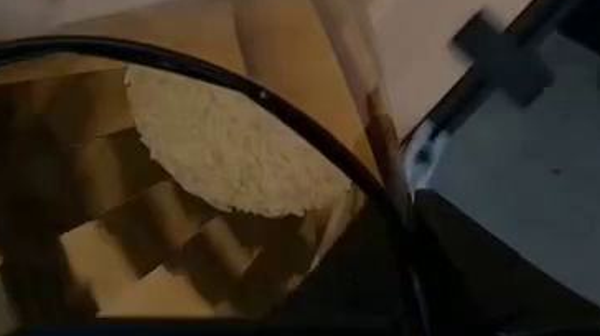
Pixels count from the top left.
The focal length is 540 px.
Input: Point 518,25 — depth?
Output: about 27.6 cm
Input: How far into the scene is point 389,65, counting from the camera?
Output: about 29.5 cm
Input: Say which is nearer to the lens: point 478,37 or point 483,280.
Output: point 483,280
